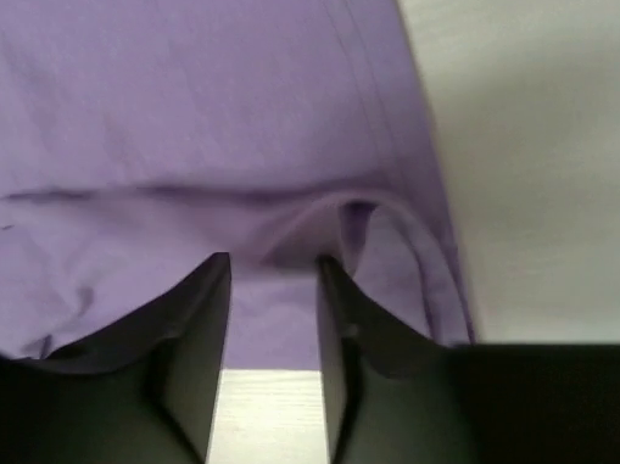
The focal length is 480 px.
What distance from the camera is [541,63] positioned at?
5.69 inches

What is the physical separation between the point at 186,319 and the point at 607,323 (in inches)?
6.82

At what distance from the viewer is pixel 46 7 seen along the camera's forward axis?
17.8 cm

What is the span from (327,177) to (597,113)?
0.093 meters

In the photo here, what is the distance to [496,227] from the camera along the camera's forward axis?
0.591ft

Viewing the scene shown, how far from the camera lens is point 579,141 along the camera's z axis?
0.508 feet

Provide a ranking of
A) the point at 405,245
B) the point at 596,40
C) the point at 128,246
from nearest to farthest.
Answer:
the point at 596,40
the point at 405,245
the point at 128,246

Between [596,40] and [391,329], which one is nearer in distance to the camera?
[391,329]

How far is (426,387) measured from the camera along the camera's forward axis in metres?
0.042

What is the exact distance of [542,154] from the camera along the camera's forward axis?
0.160m

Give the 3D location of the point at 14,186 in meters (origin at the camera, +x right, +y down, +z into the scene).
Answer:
(-0.149, -0.023, 0.232)

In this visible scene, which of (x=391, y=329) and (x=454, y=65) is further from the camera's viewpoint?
(x=454, y=65)

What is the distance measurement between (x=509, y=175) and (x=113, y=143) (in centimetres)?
16.2

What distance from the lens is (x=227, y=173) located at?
20.0 cm

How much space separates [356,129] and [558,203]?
7.5cm

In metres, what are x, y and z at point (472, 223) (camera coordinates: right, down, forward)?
(0.061, -0.003, 0.182)

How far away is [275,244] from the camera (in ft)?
0.665

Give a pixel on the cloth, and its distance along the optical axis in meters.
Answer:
(146, 62), 0.181 meters
